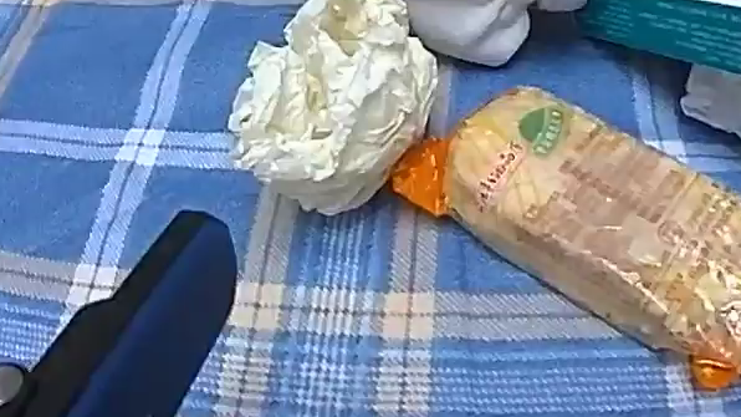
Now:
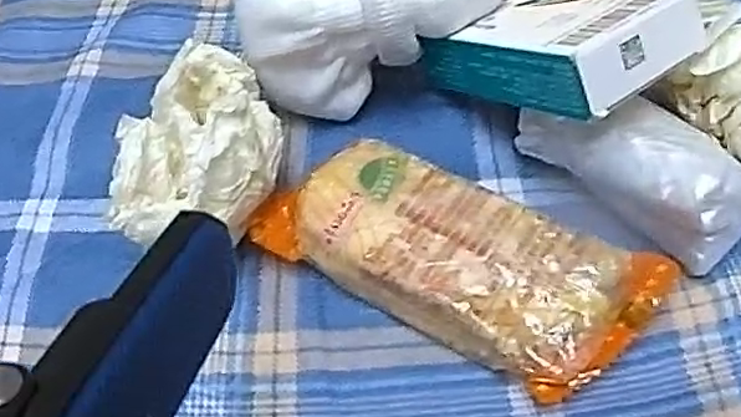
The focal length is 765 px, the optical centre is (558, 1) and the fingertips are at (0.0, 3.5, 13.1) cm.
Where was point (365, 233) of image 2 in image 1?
[525, 189]
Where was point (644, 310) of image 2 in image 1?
out of view
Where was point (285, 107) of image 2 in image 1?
[434, 47]
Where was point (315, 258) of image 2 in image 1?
[463, 213]
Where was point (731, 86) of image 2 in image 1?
out of view
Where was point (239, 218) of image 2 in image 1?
[382, 165]
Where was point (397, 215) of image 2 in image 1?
[561, 172]
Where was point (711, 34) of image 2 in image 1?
out of view
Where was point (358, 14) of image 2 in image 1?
out of view
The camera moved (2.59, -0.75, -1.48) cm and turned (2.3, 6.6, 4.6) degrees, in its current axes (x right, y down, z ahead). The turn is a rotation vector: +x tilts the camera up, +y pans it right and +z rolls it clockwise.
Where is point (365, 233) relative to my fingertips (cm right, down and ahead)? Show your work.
Same point in image 1: (525, 189)
Lens distortion: too large to triangulate
Depth by eye ≈ 18.5 cm
Right of the camera ≈ -5.0 cm
Down from the camera ≈ 5.9 cm
Offset = (right, down, depth) − fingertips = (-5.0, 5.9, 18.5) − (0.0, 3.5, 13.1) = (-5.0, 2.4, 5.4) cm
Between the fingers? no
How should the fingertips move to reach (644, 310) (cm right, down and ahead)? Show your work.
Same point in image 1: out of view, so can't triangulate
Depth by eye ≈ 18.5 cm
Right of the camera ≈ 2.2 cm
Down from the camera ≈ 7.9 cm
Offset = (right, down, depth) − fingertips = (2.2, 7.9, 18.5) − (0.0, 3.5, 13.1) = (2.2, 4.4, 5.4) cm
Between the fingers? no
